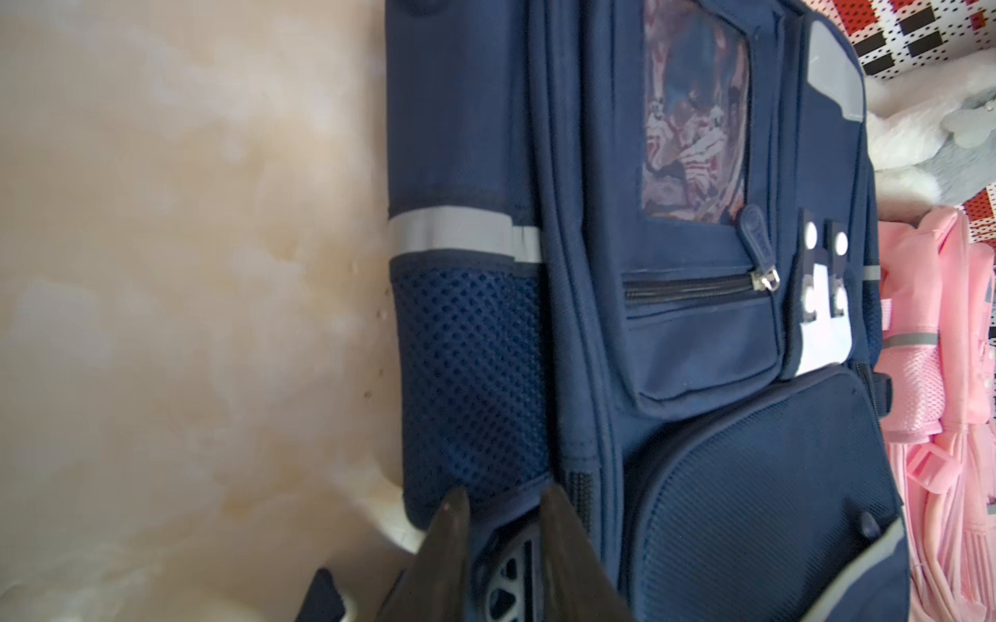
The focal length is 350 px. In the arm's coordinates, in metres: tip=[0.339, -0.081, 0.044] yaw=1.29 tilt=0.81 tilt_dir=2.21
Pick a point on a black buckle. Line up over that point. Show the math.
Black buckle: at (509, 571)
Spot straight below the gripper: (502, 504)
Error right in the picture: about 0.001 m
Error up in the picture: about -0.015 m
Picture right, in the arm's axes = (cos(yaw), sin(yaw)) = (cos(1.29), sin(1.29)) = (0.277, 0.961)
Picture up, in the arm's axes = (-sin(yaw), cos(yaw)) = (-0.961, 0.277)
Move = error right * picture right + error up * picture up = 0.001 * (0.277, 0.961) + (-0.015) * (-0.961, 0.277) = (0.015, -0.003) m
Goal = tip + move = (0.339, -0.081) + (0.015, -0.003) = (0.354, -0.084) m
Length of the move = sqrt(0.015^2 + (-0.003)^2) = 0.015 m
Lined up already (within 0.02 m)? 0.015 < 0.02, so yes
